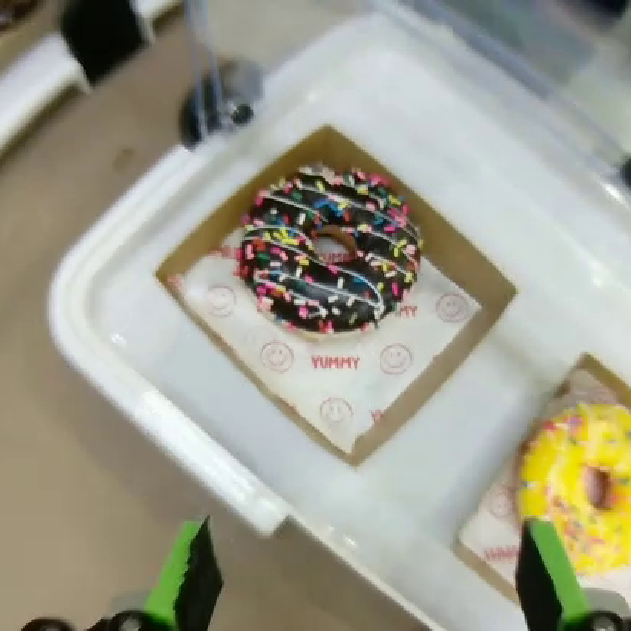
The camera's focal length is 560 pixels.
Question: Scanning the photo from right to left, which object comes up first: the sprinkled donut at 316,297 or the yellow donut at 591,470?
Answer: the yellow donut

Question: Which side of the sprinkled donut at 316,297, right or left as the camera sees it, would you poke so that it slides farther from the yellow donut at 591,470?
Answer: right

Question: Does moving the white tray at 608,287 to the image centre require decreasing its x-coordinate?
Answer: yes

